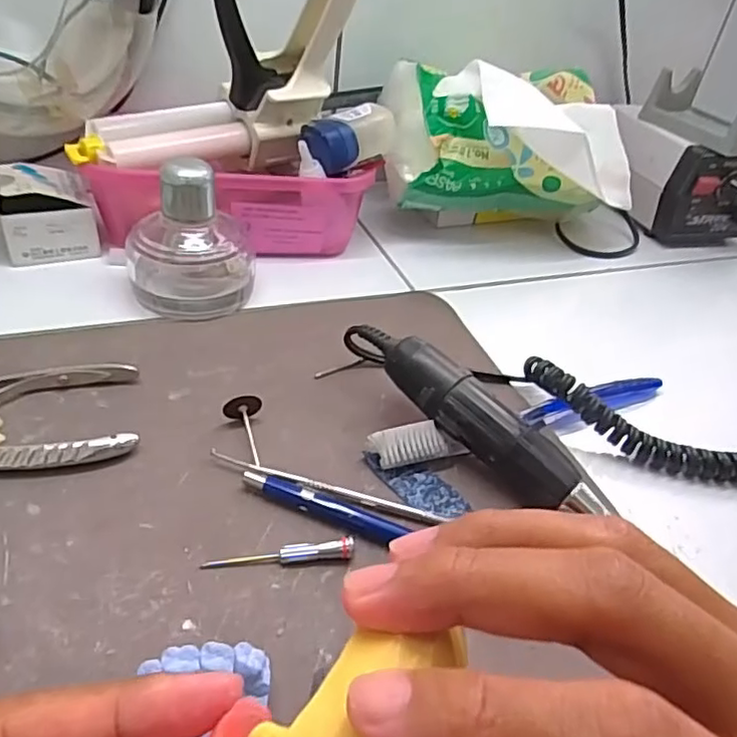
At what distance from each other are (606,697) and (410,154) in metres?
0.41

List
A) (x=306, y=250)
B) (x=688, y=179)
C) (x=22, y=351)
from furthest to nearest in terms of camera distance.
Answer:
(x=688, y=179), (x=306, y=250), (x=22, y=351)

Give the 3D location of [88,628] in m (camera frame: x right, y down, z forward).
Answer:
(-0.099, 0.092, 0.220)

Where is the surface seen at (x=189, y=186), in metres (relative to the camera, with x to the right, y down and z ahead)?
(-0.101, -0.102, 0.350)

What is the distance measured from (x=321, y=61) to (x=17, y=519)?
332 millimetres

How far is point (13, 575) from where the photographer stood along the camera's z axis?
232 mm

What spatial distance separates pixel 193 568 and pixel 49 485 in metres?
0.08

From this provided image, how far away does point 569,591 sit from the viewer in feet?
0.37

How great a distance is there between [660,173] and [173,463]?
1.510 feet

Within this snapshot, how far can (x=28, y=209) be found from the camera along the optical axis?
38.4cm

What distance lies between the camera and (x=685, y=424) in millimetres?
618

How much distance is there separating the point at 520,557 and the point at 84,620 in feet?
0.57

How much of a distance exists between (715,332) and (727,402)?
6.5 centimetres

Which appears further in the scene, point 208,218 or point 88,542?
point 208,218

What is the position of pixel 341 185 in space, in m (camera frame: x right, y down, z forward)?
(-0.018, -0.124, 0.421)

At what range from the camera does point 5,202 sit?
14.85 inches

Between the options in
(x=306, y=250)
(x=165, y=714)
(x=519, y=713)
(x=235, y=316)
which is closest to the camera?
(x=519, y=713)

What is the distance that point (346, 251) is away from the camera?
46.9cm

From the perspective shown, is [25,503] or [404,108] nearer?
[25,503]

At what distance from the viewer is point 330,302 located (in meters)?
0.41

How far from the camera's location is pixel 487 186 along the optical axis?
1.515 feet

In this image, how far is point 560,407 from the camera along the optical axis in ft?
1.09

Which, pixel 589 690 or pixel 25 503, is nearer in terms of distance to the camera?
pixel 589 690
